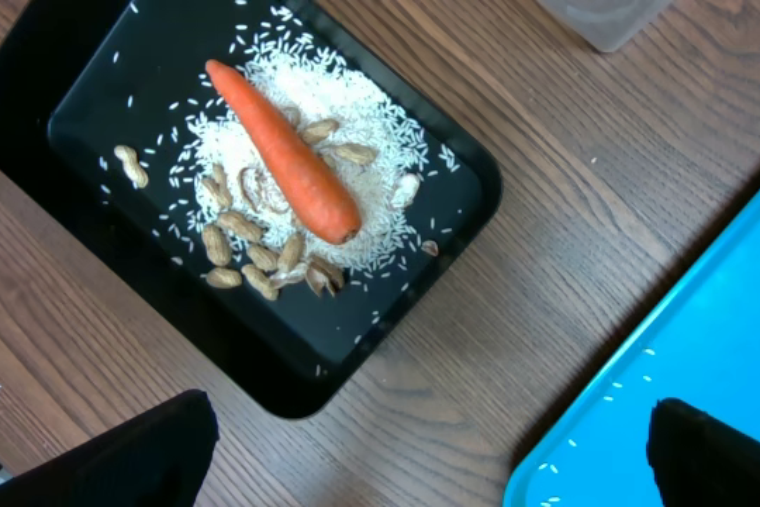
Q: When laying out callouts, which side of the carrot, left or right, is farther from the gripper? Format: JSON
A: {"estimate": "left"}
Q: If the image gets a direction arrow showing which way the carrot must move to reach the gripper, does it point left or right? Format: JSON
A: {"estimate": "right"}
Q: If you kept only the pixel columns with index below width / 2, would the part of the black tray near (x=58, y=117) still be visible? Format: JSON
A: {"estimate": "yes"}
